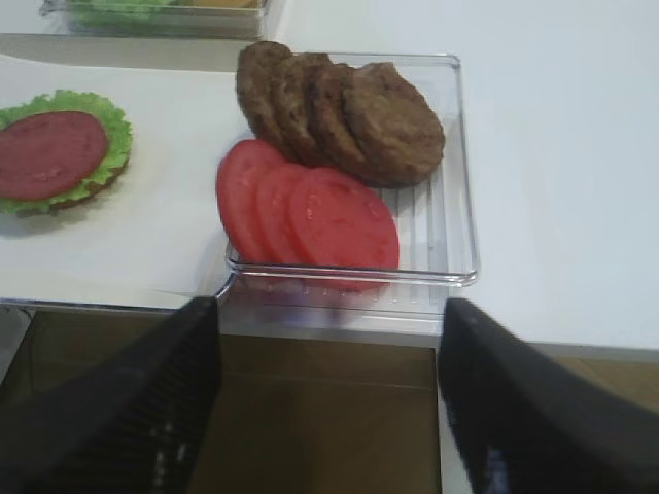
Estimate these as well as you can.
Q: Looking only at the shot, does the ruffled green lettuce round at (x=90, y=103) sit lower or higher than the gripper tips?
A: Higher.
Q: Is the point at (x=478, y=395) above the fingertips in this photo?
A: No.
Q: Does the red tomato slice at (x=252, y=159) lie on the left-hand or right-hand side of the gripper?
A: Left.
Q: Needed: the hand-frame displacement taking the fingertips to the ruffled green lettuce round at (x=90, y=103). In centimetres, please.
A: Left: 17.9 cm; up: 1.8 cm; forward: 28.4 cm.
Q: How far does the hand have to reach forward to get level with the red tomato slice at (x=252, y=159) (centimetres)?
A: ~17.6 cm.
